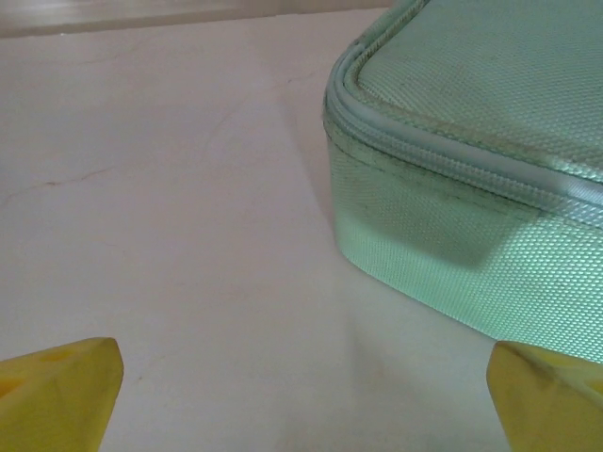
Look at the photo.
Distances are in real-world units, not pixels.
### The spot at <100, 411> to the spot at <555, 146>, how far? Reply in plain English.
Straight line: 13.6 cm.

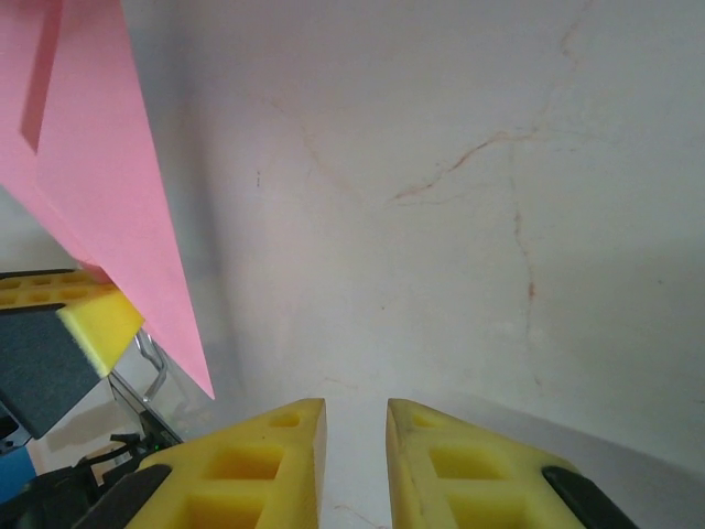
### The spot at <456, 129> to the spot at <465, 413>, how far? Reply in plain English.
Straight line: 7.9 cm.

